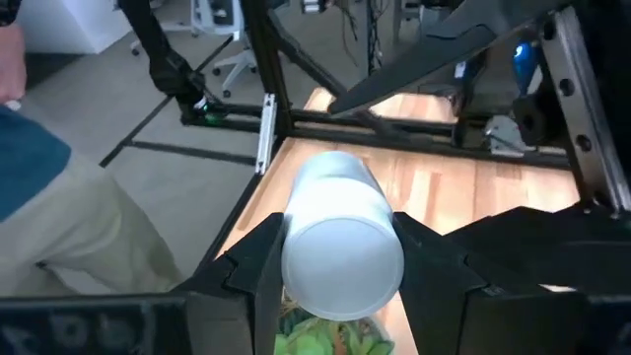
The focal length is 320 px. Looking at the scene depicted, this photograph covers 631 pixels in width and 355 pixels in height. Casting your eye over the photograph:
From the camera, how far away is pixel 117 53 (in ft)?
10.51

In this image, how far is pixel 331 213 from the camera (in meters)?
0.09

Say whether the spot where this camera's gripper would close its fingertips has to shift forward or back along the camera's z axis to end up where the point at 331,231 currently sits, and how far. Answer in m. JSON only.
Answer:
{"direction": "back", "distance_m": 0.021}

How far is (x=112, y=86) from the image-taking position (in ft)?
9.07

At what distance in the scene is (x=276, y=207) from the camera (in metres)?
0.57

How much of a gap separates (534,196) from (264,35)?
0.51 metres

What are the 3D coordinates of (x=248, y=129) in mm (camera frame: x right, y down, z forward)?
(-146, -105, 720)

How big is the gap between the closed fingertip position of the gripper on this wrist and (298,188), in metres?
0.02

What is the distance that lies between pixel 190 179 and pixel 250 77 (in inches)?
43.86

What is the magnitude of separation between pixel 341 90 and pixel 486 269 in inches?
20.65

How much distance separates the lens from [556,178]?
52.2cm

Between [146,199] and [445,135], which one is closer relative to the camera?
[445,135]

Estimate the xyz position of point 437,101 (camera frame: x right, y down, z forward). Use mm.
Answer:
(267, -164, 694)

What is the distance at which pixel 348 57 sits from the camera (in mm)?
2272

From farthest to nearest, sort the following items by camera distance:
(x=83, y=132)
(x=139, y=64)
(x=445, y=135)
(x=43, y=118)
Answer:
(x=139, y=64) > (x=43, y=118) > (x=83, y=132) > (x=445, y=135)

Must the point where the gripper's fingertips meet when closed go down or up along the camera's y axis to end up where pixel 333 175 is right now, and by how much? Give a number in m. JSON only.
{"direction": "up", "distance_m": 0.019}

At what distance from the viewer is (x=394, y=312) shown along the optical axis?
420 millimetres

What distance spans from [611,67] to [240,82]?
264.6 cm

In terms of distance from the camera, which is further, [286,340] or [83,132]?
[83,132]

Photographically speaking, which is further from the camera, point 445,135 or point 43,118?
point 43,118

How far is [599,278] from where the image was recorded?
11.0cm

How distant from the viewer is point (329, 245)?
0.09m

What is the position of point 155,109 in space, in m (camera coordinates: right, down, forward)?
(-1.189, -0.499, 2.388)

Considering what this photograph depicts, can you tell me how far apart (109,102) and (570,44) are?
10.161 feet

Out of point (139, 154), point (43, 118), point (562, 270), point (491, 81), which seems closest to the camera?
point (562, 270)

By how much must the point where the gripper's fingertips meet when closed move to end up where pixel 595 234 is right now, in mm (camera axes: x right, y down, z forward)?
(90, 2, 4)

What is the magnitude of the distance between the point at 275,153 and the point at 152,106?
2.18 meters
